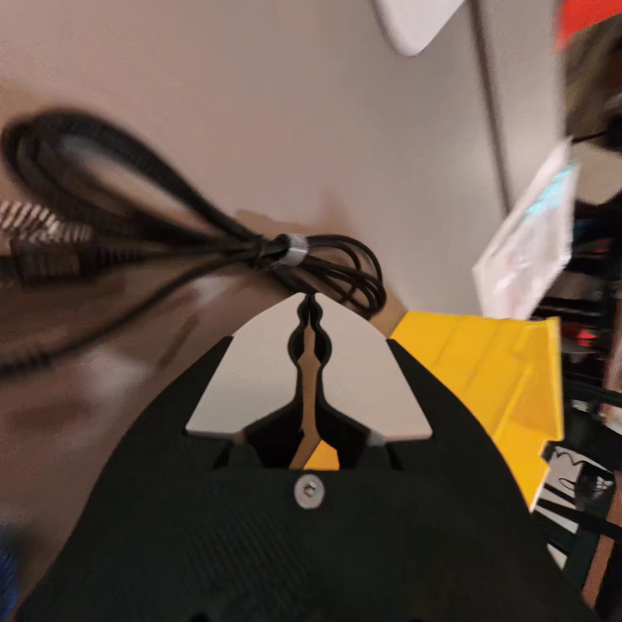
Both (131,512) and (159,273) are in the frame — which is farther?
(159,273)

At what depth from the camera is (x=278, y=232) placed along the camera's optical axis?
0.506 ft

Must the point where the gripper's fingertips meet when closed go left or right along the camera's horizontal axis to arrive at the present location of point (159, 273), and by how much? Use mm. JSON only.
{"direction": "left", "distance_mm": 72}

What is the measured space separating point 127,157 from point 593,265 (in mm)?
3046

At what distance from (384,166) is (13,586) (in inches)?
11.83

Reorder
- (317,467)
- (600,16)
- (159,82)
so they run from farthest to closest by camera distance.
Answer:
(600,16) > (317,467) > (159,82)

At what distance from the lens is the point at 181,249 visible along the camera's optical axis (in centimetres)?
11.8

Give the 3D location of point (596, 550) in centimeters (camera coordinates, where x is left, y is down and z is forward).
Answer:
(-99.3, 83.2, 90.7)

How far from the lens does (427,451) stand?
0.202ft

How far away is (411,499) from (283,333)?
0.063m

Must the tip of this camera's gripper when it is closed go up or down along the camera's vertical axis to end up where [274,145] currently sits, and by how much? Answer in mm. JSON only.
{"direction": "up", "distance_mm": 83}

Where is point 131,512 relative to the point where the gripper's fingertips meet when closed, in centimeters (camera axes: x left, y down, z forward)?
(3.4, 4.6, -9.5)

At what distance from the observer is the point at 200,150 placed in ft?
0.404

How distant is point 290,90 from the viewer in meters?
0.141

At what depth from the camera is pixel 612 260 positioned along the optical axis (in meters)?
1.680

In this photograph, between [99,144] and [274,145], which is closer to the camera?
[99,144]

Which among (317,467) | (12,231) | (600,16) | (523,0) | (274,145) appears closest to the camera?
(12,231)

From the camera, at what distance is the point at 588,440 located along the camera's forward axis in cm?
235.6

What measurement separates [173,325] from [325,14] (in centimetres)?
18.7

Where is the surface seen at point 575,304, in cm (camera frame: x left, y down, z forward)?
(-234.3, -5.9, 231.2)

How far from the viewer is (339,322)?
10.6cm

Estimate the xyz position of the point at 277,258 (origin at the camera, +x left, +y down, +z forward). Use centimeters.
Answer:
(1.8, -2.8, 14.1)

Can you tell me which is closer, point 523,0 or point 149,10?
point 149,10

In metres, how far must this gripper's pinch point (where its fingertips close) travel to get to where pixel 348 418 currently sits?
0.085

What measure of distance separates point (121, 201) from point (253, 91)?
8.4cm

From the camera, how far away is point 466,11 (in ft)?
0.676
